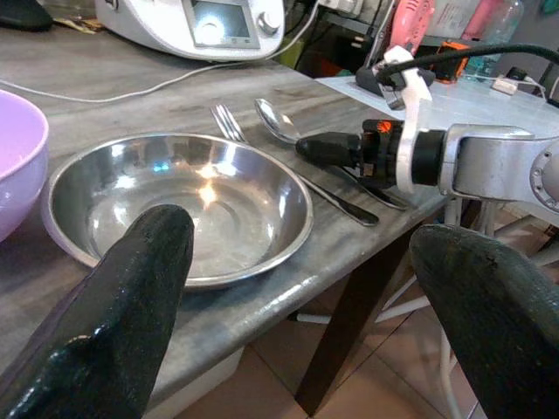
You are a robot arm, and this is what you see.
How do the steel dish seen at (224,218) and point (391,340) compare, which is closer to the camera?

steel dish seen at (224,218)

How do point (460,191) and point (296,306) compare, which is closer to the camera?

point (296,306)

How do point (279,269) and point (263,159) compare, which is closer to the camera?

point (279,269)

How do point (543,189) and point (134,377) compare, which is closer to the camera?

point (134,377)

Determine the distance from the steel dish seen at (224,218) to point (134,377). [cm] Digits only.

19.1

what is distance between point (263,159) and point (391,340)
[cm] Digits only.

100.0

